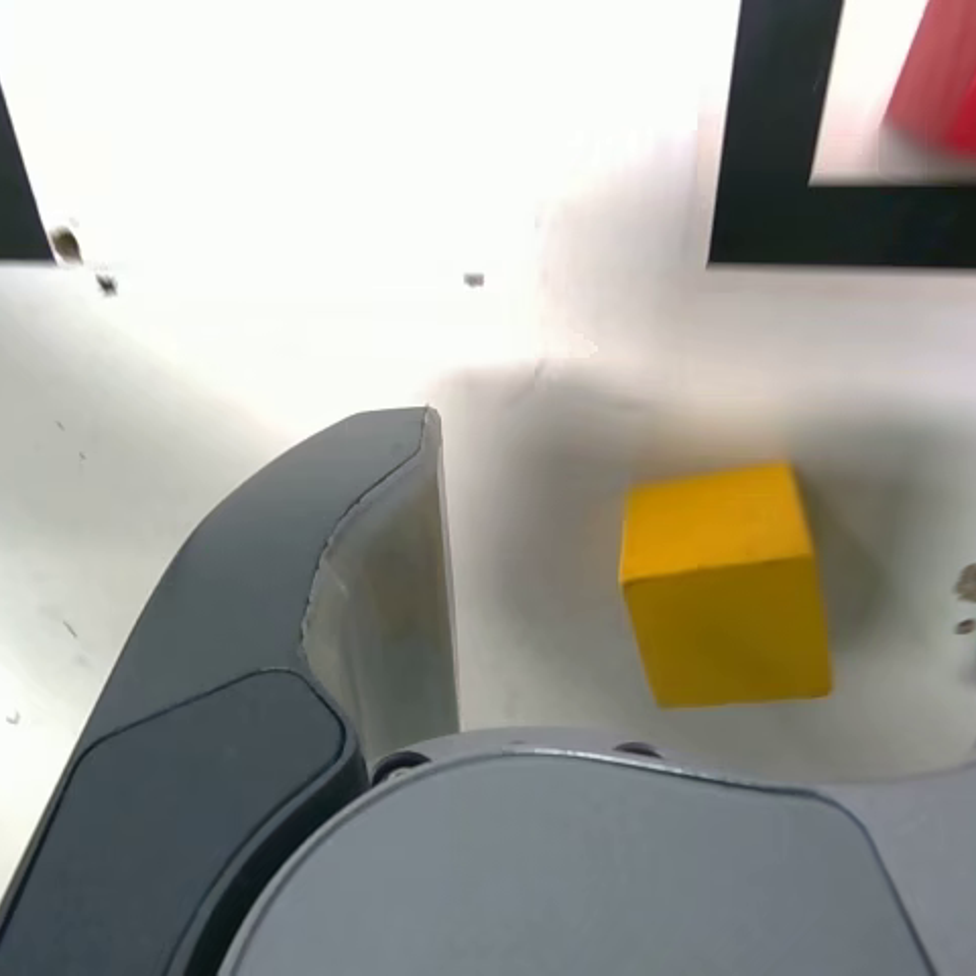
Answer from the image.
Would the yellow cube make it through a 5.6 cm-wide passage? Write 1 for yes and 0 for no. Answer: 1
